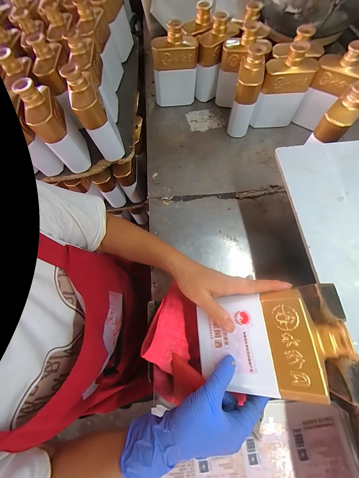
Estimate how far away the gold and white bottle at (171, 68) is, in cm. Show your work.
Opposite edges: (173, 19), (173, 106)
Physical size ≈ 24.1 cm
Size in the image = 106 - 19 = 87 px
Focal length ≈ 190 px
Distance = focal length * physical size / size in the image = 190 * 24.1 / 87 = 52.6 cm
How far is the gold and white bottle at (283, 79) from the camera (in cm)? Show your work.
Opposite edges: (305, 41), (260, 128)
Physical size ≈ 23.7 cm
Size in the image = sqrt((305 - 260)^2 + (128 - 41)^2) = 98 px
Distance = focal length * physical size / size in the image = 190 * 23.7 / 98 = 45.9 cm
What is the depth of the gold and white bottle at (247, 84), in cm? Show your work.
Opposite edges: (258, 41), (238, 137)
Physical size ≈ 24.2 cm
Size in the image = sqrt((258 - 238)^2 + (137 - 41)^2) = 98 px
Distance = focal length * physical size / size in the image = 190 * 24.2 / 98 = 46.9 cm
